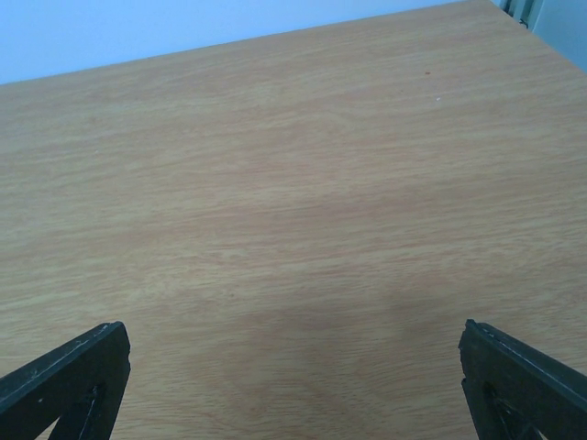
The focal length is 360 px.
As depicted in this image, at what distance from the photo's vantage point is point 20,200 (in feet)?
0.872

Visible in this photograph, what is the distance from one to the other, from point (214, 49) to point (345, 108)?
20.0 cm

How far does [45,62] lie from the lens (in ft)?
1.329

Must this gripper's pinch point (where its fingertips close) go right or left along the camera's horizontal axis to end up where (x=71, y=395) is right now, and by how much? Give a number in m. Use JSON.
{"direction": "left", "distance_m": 0.045}

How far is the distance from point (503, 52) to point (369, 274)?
0.258 m

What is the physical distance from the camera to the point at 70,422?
7.9cm

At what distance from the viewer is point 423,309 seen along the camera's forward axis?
16.6 cm

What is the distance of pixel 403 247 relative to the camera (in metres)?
0.191

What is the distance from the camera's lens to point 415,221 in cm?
20.1

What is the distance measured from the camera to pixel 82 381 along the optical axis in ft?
0.248

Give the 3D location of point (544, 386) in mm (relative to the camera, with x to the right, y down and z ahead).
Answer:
(45, 30, 64)

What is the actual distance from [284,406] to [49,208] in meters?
0.217

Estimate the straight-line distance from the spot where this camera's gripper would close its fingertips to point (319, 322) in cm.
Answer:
7.6

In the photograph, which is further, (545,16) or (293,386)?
(545,16)

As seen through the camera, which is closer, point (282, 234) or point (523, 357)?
point (523, 357)

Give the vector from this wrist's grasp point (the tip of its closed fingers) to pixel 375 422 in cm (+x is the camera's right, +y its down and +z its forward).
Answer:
(3.2, 4.6, 4.3)

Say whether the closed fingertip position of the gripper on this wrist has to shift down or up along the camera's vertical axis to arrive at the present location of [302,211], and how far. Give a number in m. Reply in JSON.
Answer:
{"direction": "up", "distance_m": 0.037}

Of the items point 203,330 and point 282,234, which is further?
point 282,234

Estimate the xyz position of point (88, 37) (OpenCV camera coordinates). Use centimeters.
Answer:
(-22.1, -19.7, 38.9)

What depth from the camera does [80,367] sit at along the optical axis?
0.075 meters

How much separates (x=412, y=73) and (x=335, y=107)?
0.260 feet

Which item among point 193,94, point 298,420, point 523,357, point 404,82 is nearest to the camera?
point 523,357

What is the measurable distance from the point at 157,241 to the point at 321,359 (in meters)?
0.122

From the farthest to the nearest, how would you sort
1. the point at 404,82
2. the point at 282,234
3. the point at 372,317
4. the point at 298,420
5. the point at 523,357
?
1. the point at 404,82
2. the point at 282,234
3. the point at 372,317
4. the point at 298,420
5. the point at 523,357

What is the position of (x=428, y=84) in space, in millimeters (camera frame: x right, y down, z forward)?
(112, -108, 291)

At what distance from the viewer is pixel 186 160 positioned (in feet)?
0.877

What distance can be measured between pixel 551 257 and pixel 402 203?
0.077 metres
